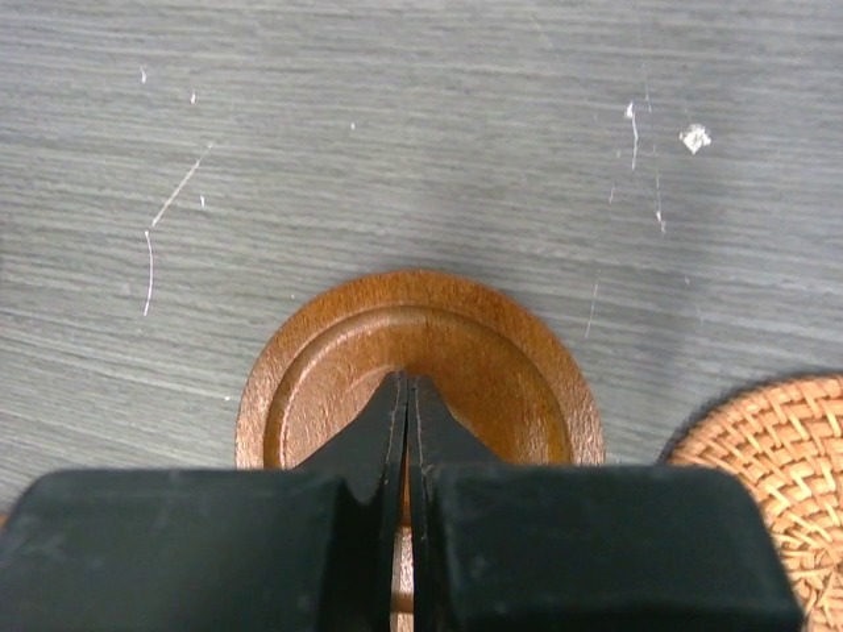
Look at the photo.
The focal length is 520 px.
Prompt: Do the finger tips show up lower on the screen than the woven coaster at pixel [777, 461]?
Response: nope

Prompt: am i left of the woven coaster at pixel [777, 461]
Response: yep

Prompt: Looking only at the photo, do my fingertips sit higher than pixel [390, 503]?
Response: yep

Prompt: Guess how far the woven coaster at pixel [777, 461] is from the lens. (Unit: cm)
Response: 13.7 cm

